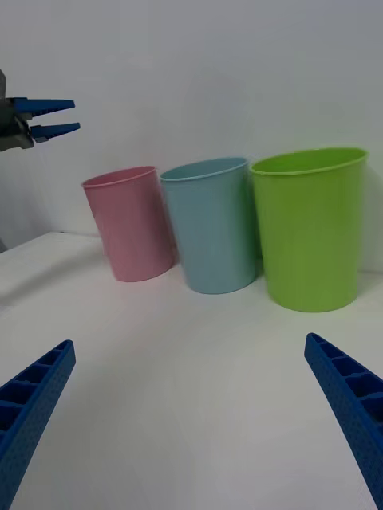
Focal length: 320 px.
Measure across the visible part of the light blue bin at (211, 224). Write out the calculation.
Real size ≈ 26.1 cm
Edge pixels: (202, 161), (224, 293)
Apparent size = √((224 - 202)² + (293 - 161)²) = 134 px
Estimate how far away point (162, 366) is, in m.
0.45
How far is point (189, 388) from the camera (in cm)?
40.4
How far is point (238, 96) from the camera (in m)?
0.53
